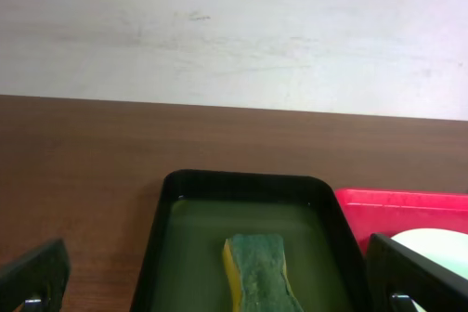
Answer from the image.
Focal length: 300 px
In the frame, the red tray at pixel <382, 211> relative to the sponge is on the right.
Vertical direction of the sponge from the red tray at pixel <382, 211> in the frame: down
